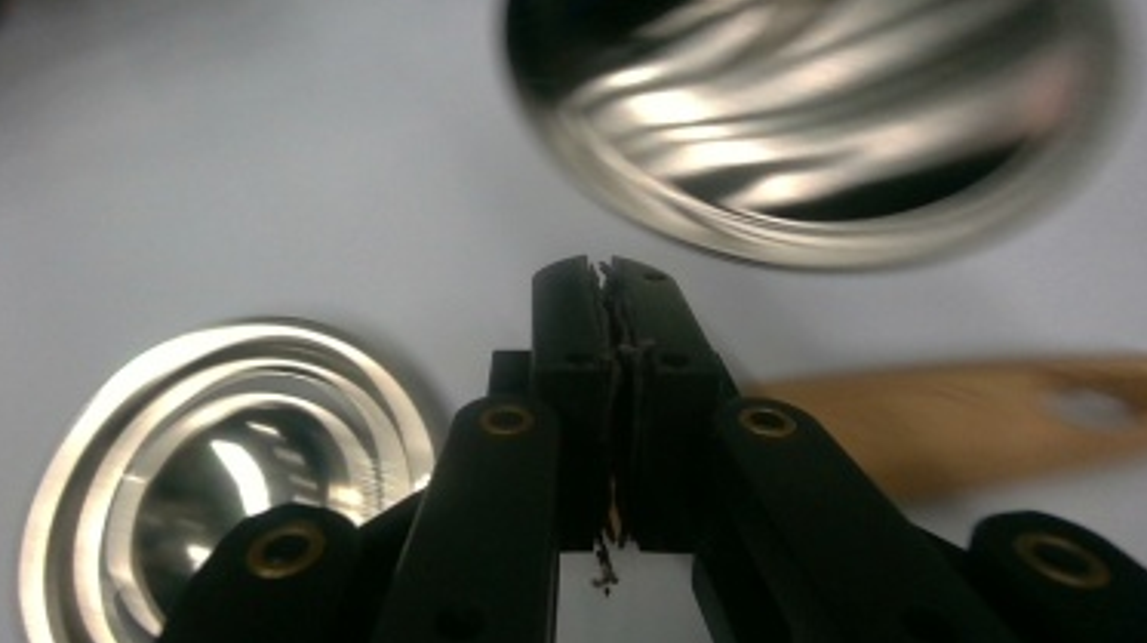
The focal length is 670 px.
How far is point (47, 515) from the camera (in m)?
0.118
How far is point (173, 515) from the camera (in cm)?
11.8
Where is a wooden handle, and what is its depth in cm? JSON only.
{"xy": [945, 432], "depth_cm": 9.6}
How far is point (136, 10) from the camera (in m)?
0.191
